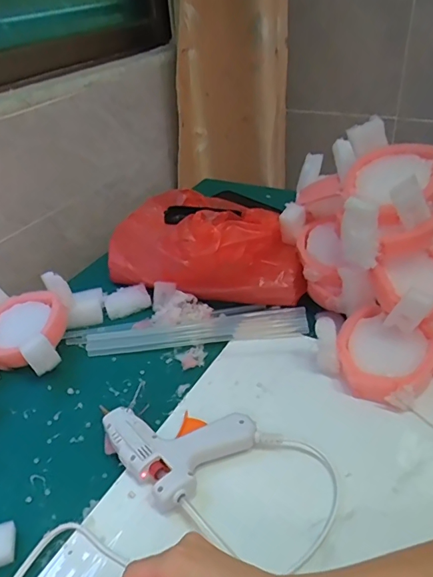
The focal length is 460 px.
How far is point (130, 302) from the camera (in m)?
0.617
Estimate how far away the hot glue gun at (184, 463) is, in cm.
43.7
